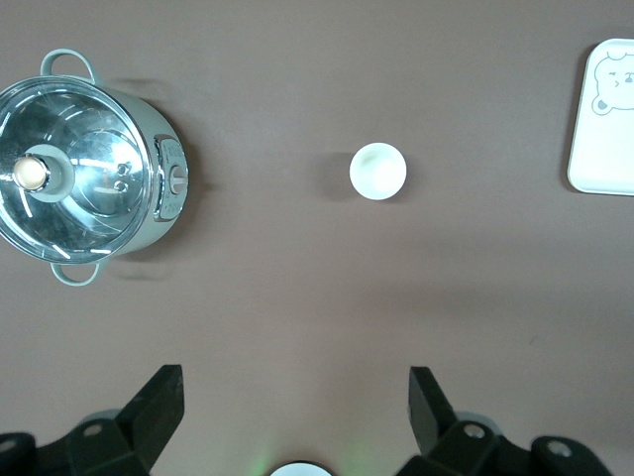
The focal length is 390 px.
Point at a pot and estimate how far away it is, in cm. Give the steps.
Location: (84, 169)
Edges: (18, 248), (134, 96)
Apparent span = √((134 − 18)² + (248 − 96)²) = 191 px
Actual span ≈ 25.9 cm
Depth = focal length × actual span ÷ apparent span = 390 × 25.9 ÷ 191 = 52.9 cm
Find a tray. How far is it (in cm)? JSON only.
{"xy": [604, 119], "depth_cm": 57.4}
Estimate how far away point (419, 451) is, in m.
0.685
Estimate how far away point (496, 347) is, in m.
0.647
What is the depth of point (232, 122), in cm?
60.3
